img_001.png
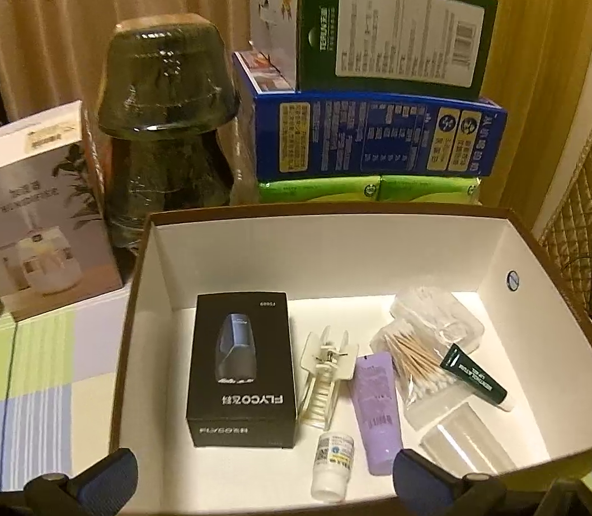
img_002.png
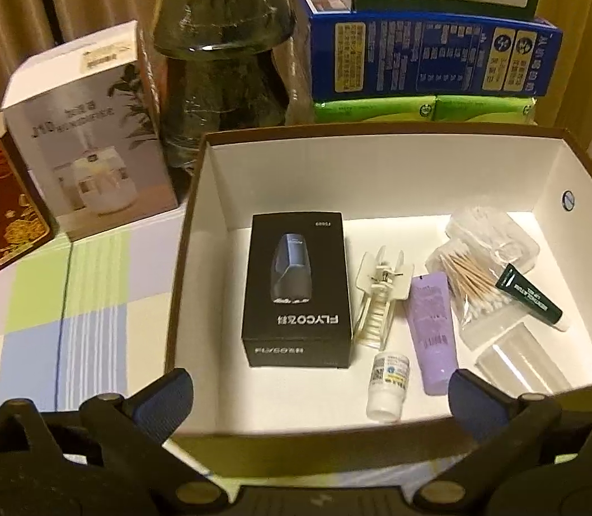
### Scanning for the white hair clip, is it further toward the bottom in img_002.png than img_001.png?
no

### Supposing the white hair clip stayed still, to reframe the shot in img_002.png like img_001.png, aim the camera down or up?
up

